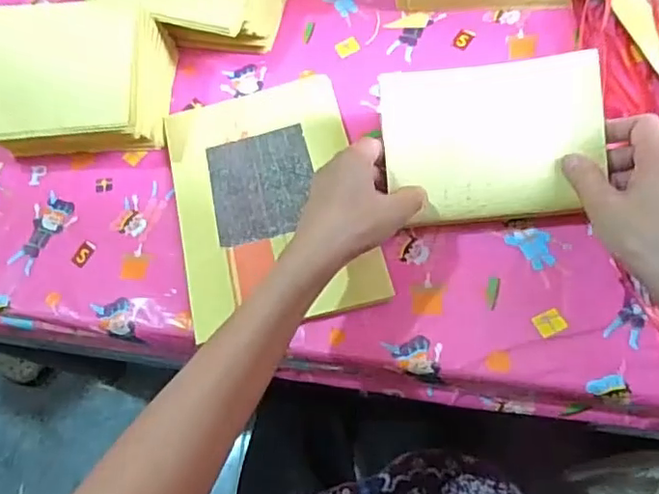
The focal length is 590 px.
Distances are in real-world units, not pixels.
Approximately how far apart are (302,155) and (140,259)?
0.170 m

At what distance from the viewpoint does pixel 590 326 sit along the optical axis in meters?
0.444

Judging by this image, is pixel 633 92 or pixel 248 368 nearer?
pixel 248 368

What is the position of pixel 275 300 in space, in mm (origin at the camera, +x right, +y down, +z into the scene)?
(-32, 31, 343)

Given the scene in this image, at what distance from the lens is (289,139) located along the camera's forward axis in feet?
1.753

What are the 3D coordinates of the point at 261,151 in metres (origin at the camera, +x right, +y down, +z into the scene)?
(-0.061, -0.086, 0.530)

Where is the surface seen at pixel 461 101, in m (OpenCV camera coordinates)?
(0.102, -0.112, 0.462)

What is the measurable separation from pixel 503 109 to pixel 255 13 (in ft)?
0.813

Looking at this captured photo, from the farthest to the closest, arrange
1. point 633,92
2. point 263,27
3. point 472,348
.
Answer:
1. point 263,27
2. point 633,92
3. point 472,348

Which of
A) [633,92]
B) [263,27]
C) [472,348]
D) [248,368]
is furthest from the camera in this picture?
[263,27]

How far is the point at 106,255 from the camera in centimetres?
51.3

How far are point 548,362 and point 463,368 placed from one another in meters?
0.061

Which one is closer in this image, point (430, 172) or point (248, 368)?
point (248, 368)

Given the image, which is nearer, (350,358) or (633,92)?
(350,358)

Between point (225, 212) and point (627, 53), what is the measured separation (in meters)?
0.374

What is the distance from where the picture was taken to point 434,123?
1.520ft

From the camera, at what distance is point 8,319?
52.5 centimetres

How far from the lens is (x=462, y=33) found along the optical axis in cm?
56.3

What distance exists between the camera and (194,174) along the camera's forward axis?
1.719 feet

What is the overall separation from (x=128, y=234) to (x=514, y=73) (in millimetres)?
348

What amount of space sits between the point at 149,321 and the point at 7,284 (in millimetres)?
138

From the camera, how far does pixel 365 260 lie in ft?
1.541

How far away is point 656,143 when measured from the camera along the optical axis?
0.403 m
